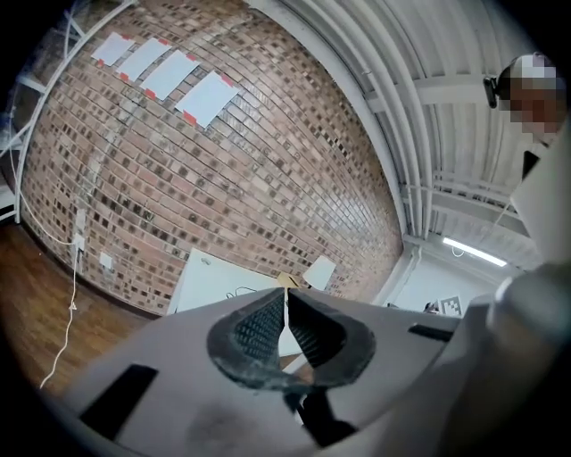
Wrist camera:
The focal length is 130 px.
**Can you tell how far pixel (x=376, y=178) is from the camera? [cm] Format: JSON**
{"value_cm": 134.4}

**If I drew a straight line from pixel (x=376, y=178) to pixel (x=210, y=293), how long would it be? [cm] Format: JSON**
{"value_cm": 179.2}

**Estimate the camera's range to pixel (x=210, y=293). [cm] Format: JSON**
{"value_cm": 47.9}

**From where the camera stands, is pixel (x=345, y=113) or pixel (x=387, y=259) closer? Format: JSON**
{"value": "pixel (x=345, y=113)"}

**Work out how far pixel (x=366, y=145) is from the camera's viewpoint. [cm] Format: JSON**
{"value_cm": 111.9}

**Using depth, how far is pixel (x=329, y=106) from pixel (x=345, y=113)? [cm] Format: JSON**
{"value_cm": 19.5}

